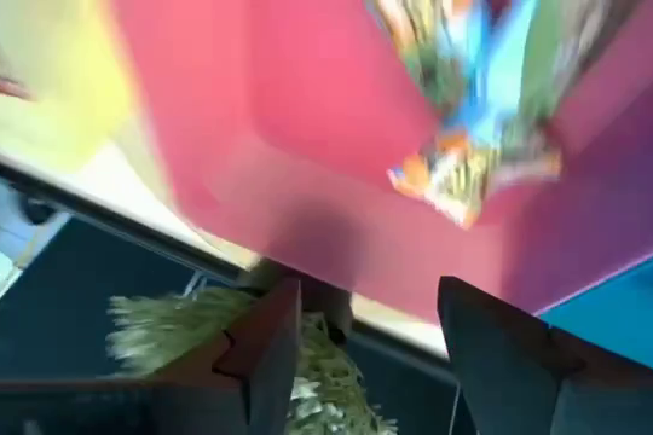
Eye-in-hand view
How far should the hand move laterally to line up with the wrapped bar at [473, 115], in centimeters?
right by 4.0 cm

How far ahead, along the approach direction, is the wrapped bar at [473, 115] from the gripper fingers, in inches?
about 1.8 in

